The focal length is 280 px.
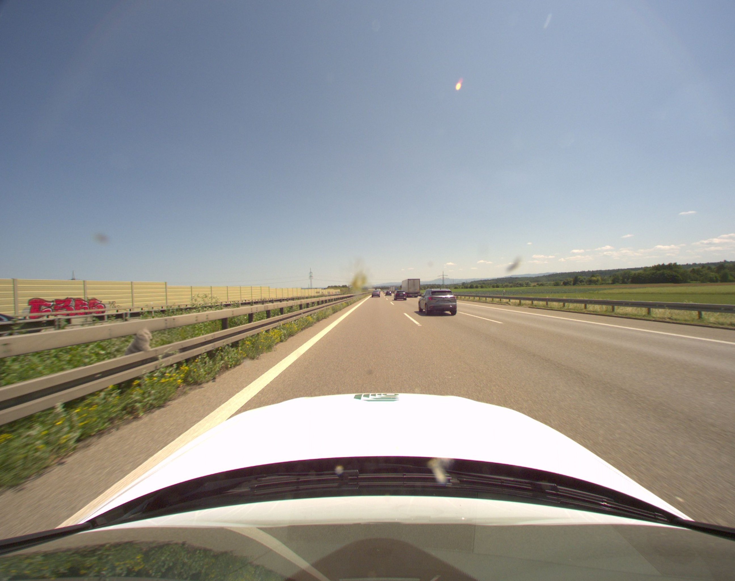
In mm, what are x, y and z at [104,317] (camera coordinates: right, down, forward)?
(-6006, 626, 6169)

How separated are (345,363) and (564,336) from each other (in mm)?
7163

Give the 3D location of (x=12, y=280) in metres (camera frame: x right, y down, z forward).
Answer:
(-27.70, -0.67, 21.14)

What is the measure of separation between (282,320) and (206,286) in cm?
4304

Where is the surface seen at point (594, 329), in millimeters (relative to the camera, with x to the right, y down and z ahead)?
(8207, 1474, 10178)

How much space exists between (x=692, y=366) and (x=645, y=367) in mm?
995

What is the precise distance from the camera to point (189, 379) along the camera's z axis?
4.18m

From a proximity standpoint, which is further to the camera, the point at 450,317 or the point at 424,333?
the point at 450,317

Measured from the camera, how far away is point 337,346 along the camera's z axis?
7.70 m

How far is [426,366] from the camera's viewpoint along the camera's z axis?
5594 millimetres

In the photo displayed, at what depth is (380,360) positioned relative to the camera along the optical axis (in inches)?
239

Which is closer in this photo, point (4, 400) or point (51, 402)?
point (4, 400)

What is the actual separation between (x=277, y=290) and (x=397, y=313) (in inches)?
2566

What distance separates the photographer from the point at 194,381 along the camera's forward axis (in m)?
4.63

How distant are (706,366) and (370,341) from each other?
7234 millimetres

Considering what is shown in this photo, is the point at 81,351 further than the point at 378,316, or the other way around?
the point at 378,316

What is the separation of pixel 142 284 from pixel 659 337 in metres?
43.8

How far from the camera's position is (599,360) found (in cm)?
579

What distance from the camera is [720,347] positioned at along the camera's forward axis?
6.84 metres

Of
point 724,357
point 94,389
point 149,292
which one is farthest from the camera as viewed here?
point 149,292

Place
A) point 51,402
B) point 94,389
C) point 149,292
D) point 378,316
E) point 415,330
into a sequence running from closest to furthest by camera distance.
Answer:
point 51,402 < point 94,389 < point 415,330 < point 378,316 < point 149,292

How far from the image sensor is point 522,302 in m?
25.3

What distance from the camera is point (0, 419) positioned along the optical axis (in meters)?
2.28
